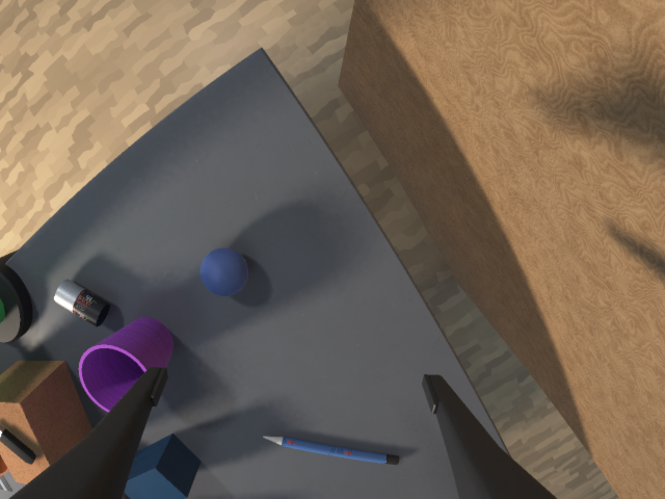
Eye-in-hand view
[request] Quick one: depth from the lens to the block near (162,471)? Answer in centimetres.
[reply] 35.9
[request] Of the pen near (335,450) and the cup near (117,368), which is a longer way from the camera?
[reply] pen
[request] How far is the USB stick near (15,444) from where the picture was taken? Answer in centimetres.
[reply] 30.7
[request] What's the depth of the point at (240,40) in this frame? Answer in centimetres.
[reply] 104.5
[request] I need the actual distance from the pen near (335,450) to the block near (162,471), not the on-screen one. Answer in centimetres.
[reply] 17.4
